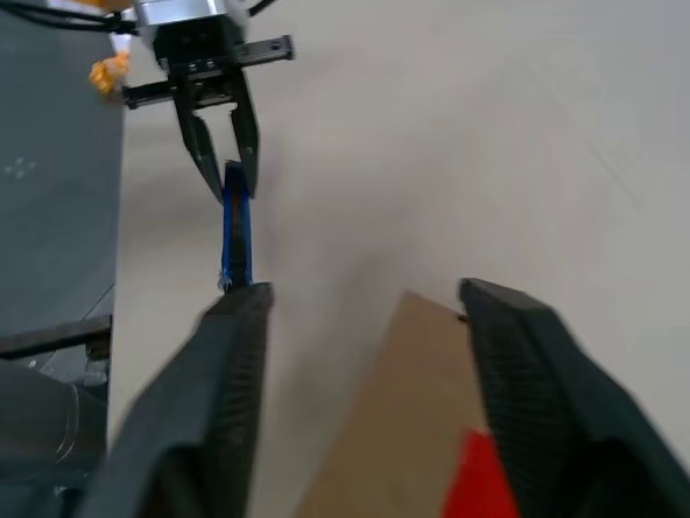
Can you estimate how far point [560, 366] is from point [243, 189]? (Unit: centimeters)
24.1
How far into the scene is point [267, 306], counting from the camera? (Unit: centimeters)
9.4
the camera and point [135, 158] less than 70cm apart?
Yes.
